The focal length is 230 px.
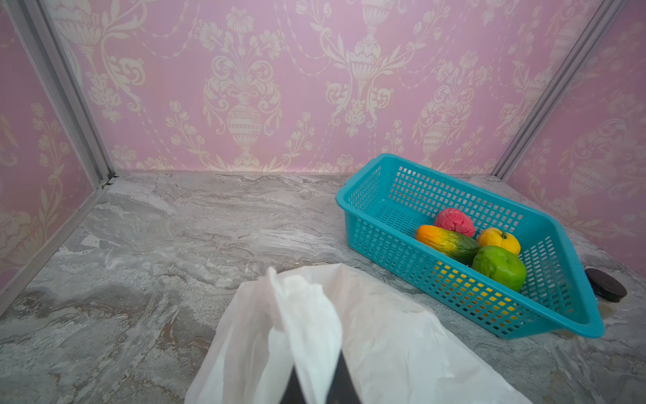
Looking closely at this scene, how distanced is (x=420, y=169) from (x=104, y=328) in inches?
23.08

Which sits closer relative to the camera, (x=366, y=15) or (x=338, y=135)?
(x=366, y=15)

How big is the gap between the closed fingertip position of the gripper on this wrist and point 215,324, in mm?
269

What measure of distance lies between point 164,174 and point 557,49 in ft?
3.53

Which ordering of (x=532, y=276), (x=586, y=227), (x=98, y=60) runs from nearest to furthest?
(x=532, y=276) → (x=98, y=60) → (x=586, y=227)

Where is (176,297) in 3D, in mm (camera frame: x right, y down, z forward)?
(-202, 131, 319)

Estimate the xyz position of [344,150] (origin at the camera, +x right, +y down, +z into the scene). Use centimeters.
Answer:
(6.8, -12.7, 65.5)

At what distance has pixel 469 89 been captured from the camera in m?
0.63

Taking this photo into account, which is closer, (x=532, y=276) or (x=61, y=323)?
(x=61, y=323)

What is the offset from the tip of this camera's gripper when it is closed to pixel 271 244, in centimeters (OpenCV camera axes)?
(-8.9, 2.9, 32.3)

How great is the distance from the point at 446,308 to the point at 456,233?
13.8 cm

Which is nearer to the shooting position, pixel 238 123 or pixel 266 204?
pixel 266 204

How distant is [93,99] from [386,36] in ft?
2.10

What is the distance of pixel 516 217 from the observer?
0.45m

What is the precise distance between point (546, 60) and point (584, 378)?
721 mm

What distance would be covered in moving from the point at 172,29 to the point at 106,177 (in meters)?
0.35

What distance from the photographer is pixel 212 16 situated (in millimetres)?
434

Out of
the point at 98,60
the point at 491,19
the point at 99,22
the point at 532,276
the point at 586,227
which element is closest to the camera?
the point at 532,276

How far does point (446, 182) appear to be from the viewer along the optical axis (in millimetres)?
495

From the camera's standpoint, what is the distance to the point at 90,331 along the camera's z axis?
0.896 feet

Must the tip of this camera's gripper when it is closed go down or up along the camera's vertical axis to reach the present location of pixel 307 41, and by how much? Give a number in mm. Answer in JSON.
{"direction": "up", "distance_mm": 367}

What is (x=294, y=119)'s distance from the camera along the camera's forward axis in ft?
1.88

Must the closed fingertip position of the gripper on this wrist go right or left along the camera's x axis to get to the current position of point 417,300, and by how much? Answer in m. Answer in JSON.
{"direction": "right", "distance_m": 0.158}

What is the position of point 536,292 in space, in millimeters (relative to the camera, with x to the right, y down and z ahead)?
(337, 137, 352)

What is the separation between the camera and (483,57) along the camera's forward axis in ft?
1.93

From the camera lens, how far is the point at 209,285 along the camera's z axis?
0.34 metres

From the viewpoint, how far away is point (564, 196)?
0.67 m
